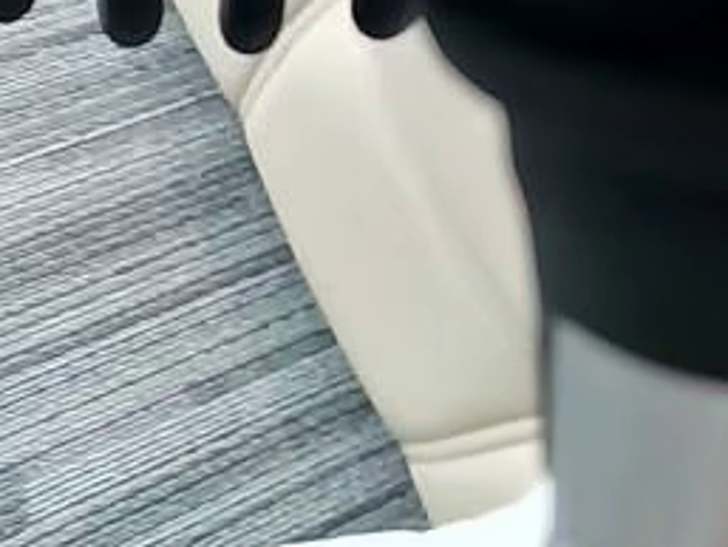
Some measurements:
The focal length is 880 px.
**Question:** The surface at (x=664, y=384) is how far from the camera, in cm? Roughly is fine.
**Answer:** Approx. 6 centimeters

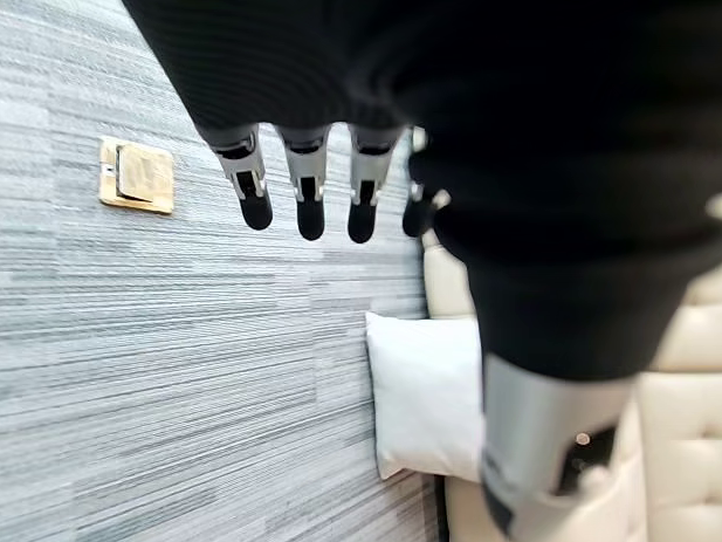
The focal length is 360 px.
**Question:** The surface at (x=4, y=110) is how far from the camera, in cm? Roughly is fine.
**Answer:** Approx. 48 centimeters

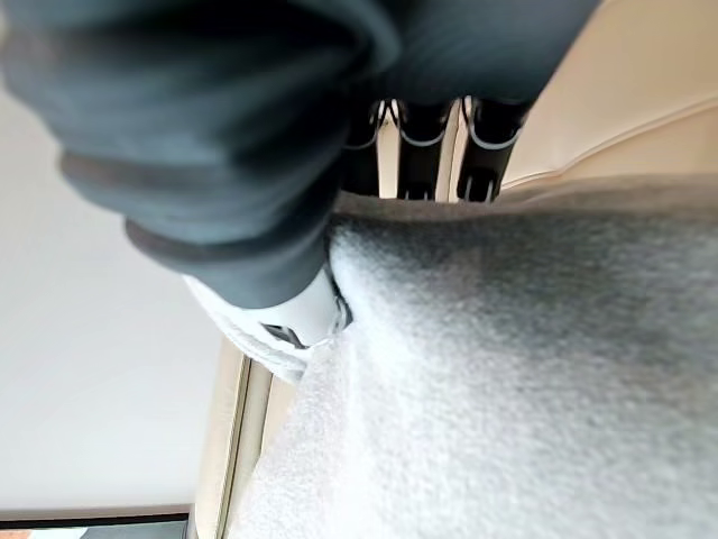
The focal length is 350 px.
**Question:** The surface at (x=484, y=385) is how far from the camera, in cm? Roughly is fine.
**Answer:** Approx. 9 centimeters

